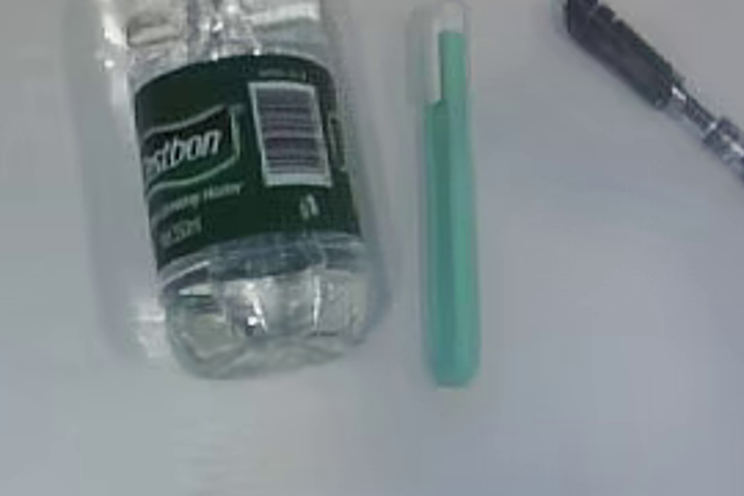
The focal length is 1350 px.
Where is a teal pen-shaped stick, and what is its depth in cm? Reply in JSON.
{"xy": [450, 180], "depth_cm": 43.9}
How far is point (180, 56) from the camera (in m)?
0.388
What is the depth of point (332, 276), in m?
0.386
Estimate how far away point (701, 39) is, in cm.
48.1
